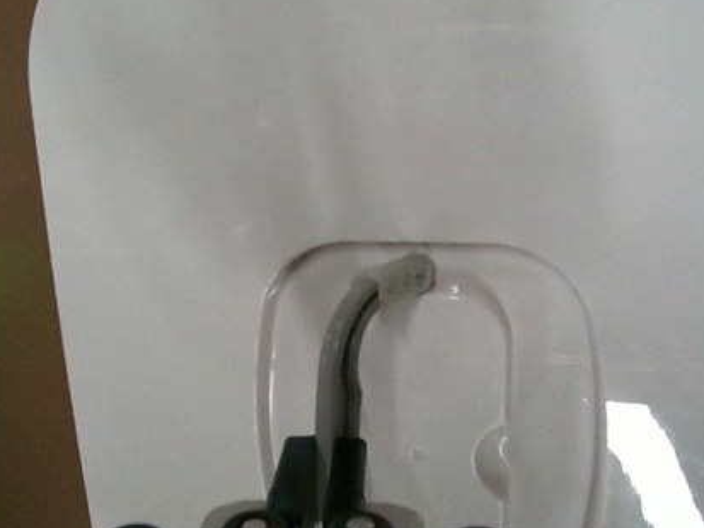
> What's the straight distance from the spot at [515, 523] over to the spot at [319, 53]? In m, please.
About 0.216 meters.
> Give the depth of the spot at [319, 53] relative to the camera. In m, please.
About 0.267 meters.
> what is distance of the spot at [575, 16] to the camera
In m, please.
About 0.235 meters.
